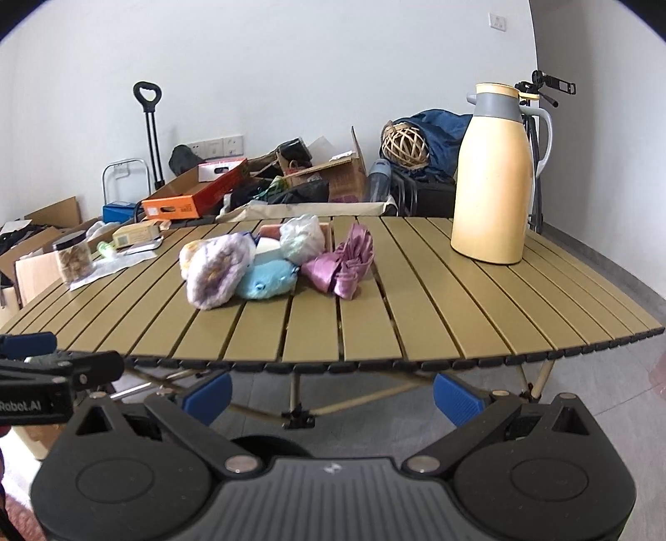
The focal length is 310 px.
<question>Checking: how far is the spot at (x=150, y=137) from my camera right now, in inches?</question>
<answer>34.9 inches</answer>
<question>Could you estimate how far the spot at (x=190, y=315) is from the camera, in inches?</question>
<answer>14.3 inches</answer>
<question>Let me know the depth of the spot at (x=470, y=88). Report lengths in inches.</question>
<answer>40.8 inches</answer>
